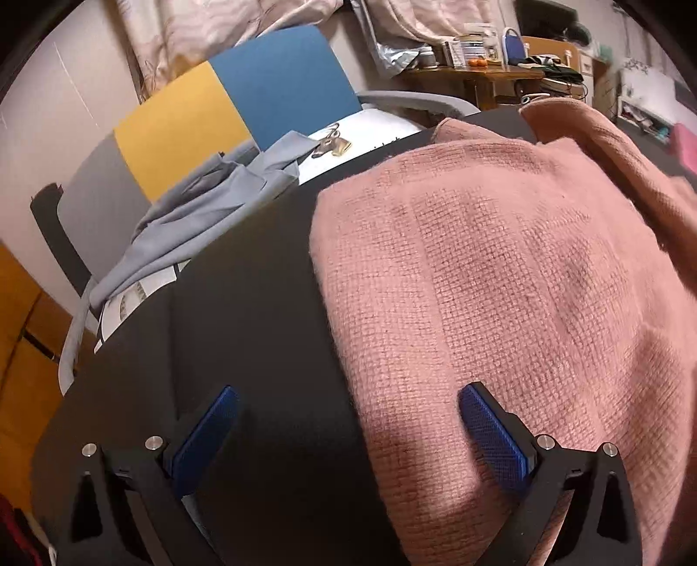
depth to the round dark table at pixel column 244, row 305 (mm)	205
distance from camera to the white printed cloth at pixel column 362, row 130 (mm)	579
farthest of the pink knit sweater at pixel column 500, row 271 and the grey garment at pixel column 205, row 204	grey garment
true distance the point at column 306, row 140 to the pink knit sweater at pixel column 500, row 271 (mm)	629
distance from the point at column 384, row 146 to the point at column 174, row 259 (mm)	501
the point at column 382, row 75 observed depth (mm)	812
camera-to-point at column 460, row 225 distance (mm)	128
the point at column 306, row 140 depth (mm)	571
